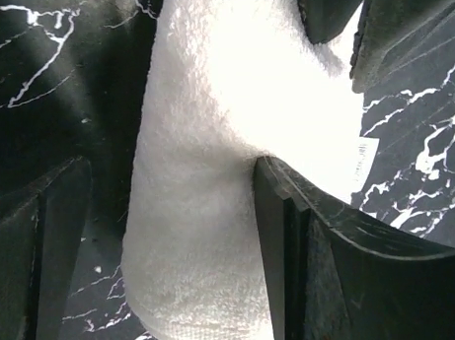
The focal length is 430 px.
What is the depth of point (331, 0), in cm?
13.7
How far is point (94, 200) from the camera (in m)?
0.173
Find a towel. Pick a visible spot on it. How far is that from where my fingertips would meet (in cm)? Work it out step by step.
Where the fingertips would meet: at (171, 165), depth ≈ 14.9 cm
Towel: at (251, 97), depth ≈ 14.3 cm
Ahead = object depth - fingertip depth = 14.3 - 14.9 = -0.6 cm
Right of the fingertips ≈ 2.7 cm
Down from the fingertips ≈ -2.3 cm
Total distance = sqrt(ahead^2 + right^2 + down^2) = sqrt((-0.6)^2 + 2.7^2 + (-2.3)^2) = 3.6 cm
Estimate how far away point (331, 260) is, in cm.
7.7
